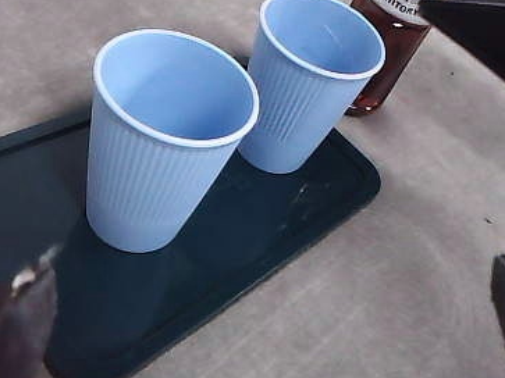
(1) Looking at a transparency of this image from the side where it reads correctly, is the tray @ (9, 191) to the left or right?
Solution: left
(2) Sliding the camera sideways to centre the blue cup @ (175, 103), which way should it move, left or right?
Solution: left
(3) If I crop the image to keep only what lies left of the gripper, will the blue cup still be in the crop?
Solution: yes
